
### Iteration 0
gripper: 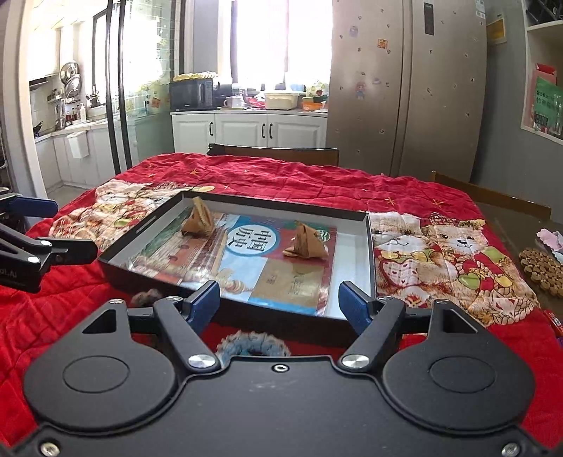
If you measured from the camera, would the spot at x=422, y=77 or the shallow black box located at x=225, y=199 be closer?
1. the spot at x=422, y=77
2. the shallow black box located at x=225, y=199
2.

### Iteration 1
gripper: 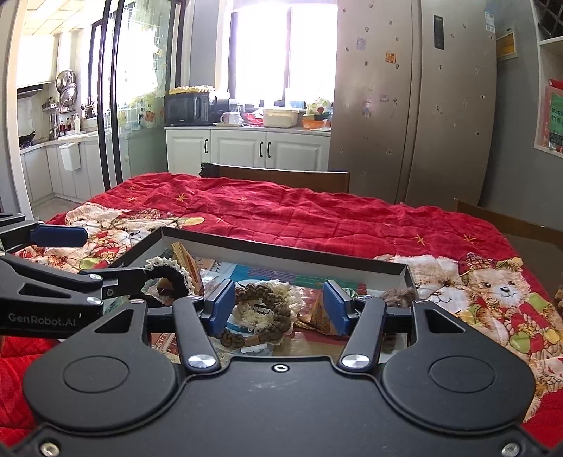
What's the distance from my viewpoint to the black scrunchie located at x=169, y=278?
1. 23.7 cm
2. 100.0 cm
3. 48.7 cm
1.
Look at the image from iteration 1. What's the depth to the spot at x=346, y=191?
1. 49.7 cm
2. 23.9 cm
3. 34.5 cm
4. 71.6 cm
4.

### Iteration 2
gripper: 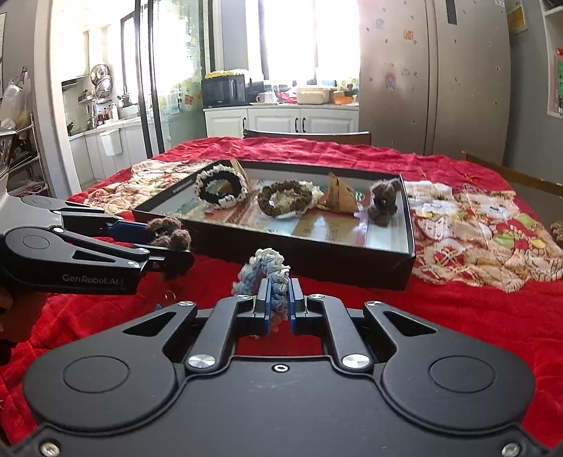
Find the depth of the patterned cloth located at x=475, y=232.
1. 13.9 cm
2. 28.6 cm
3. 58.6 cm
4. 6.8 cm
2.
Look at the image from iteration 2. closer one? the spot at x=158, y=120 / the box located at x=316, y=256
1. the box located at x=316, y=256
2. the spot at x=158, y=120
1.
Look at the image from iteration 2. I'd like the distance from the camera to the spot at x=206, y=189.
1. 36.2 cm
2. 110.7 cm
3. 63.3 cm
1.

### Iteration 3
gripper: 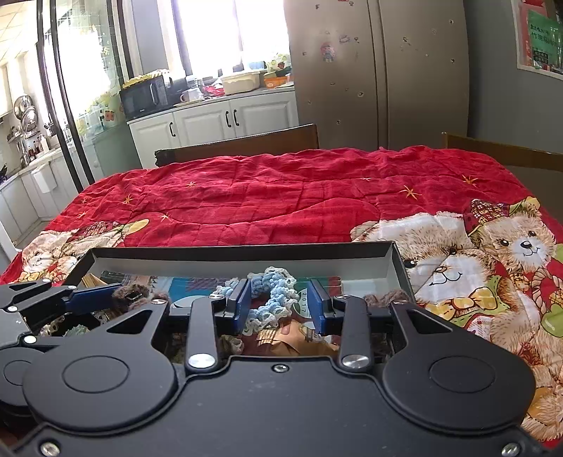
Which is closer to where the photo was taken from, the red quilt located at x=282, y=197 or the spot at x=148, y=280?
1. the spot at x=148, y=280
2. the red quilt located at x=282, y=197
1.

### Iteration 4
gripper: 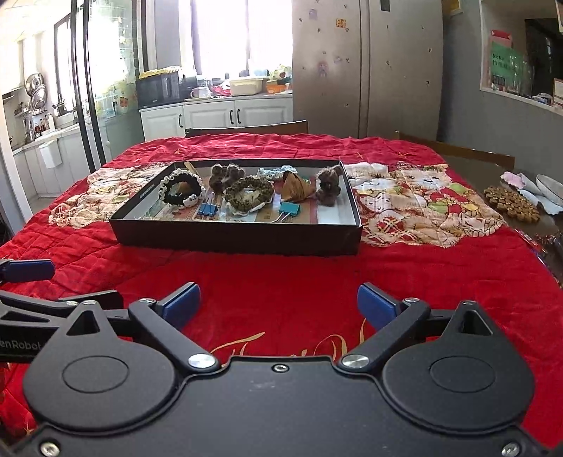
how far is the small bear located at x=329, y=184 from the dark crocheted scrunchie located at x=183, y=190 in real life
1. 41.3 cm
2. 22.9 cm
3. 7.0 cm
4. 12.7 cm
2.
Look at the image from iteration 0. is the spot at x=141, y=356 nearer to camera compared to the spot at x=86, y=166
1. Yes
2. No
1.
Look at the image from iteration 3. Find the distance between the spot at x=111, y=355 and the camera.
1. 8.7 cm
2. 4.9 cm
2.
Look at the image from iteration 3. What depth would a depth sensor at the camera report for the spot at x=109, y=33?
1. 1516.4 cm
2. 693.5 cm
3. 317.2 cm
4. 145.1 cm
4.
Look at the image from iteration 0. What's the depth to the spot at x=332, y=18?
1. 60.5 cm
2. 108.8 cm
2.
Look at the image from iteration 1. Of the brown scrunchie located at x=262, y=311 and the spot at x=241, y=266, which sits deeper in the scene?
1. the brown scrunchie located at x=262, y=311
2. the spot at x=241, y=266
2.
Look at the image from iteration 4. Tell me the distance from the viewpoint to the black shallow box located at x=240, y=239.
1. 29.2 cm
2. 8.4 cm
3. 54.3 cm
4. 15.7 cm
1.
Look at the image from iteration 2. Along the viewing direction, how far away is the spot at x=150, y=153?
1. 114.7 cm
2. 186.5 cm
2.
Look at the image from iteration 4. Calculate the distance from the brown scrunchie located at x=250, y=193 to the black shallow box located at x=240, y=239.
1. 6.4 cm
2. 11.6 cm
2.
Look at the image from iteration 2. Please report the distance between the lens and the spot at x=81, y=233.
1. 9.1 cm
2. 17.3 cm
2.
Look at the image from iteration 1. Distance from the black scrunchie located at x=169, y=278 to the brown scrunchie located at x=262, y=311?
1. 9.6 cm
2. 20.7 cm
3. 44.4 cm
1.
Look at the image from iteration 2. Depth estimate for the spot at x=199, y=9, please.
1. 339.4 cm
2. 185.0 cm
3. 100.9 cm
2.
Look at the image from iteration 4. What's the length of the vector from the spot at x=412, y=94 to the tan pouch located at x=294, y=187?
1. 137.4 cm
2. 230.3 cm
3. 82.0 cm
1.
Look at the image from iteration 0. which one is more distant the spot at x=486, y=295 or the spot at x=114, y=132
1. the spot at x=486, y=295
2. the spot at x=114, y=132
2.
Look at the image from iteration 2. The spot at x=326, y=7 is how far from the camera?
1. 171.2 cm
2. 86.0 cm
1.
